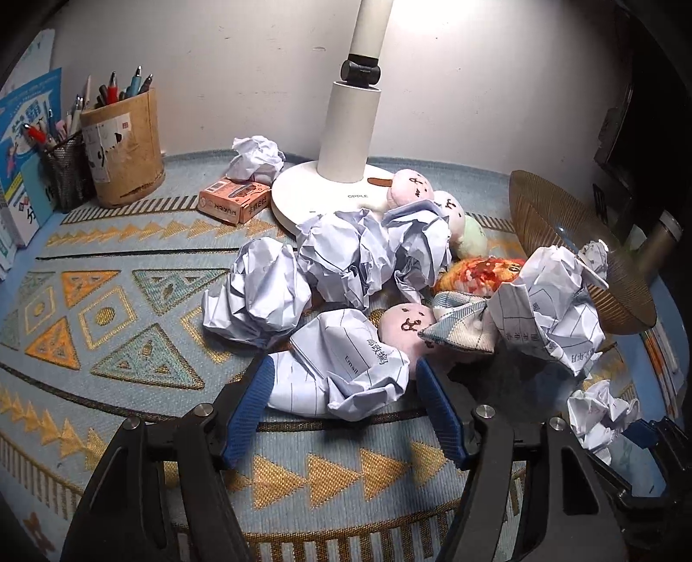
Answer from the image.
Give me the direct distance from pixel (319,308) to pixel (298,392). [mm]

Around 65 mm

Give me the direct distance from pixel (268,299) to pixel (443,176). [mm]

Around 321 mm

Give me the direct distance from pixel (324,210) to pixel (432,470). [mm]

Around 203 mm

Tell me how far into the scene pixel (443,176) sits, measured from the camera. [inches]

Around 13.2 in

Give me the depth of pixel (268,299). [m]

Around 0.126 m

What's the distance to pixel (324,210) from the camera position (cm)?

Around 21.5 cm

